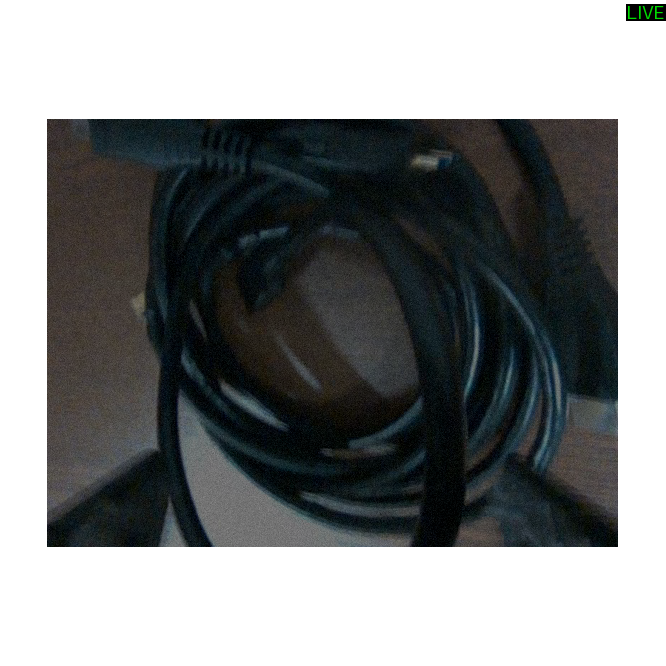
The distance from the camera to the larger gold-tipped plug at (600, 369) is 108 mm.
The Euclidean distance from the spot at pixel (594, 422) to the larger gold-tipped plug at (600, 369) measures 24 mm.
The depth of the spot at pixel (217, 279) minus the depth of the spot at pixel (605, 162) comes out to 59 mm.
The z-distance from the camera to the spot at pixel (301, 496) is 169 mm.
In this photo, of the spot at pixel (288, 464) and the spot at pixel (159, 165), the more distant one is the spot at pixel (288, 464).
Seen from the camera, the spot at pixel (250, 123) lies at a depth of 112 mm.
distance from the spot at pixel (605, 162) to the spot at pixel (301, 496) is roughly 139 mm
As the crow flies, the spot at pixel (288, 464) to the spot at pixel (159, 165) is 99 mm.
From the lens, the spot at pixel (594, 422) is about 125 mm away.
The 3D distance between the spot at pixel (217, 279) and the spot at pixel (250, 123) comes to 66 mm.
